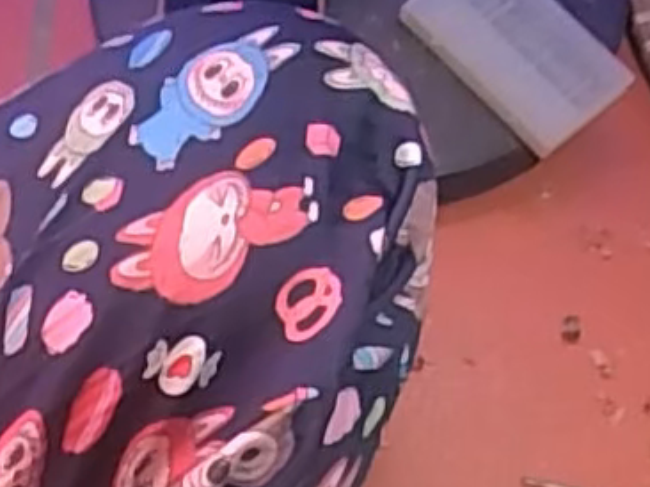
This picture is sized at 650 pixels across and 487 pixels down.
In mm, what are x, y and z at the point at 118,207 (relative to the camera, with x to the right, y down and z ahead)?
(-58, -10, 318)

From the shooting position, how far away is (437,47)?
1.744 feet

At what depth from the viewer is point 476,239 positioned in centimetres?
52.8

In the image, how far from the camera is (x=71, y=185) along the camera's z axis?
12.77 inches

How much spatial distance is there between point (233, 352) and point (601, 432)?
0.740 ft

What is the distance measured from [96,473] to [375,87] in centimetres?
14.4

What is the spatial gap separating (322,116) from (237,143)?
0.030 metres

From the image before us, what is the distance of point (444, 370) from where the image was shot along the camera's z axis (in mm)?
495

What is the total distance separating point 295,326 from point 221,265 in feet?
0.092

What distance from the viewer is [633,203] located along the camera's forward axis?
0.533 m

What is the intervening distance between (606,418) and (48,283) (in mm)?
270

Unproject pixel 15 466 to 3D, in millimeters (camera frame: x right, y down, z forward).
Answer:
(-81, 59, 293)

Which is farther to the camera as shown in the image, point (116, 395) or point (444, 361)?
point (444, 361)

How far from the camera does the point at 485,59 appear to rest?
0.526 meters

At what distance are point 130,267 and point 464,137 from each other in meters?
0.246

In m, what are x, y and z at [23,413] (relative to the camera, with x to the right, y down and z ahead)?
(-0.079, 0.045, 0.295)

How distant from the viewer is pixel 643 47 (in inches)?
22.06

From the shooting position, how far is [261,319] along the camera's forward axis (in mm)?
319

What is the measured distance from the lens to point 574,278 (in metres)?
0.516
